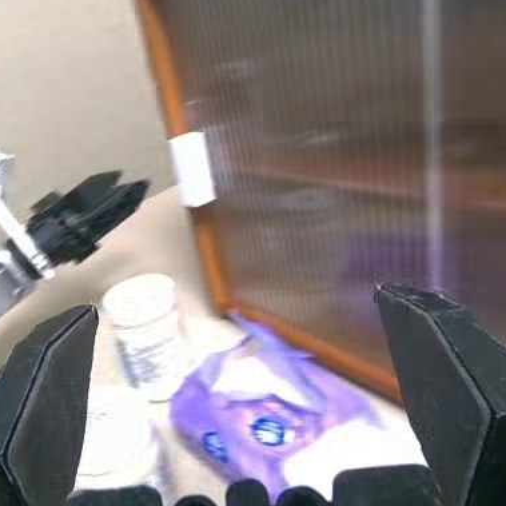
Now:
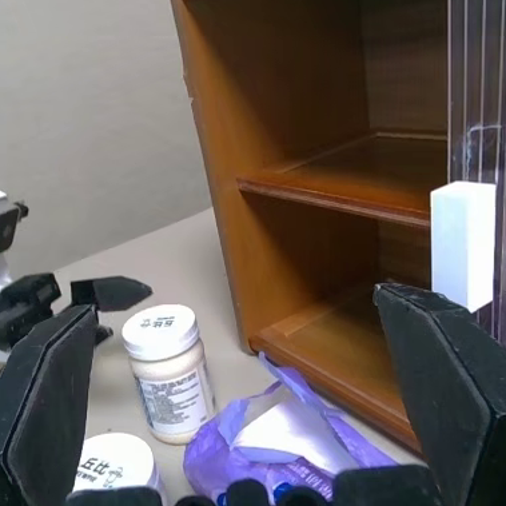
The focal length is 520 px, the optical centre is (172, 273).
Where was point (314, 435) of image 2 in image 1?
[285, 380]
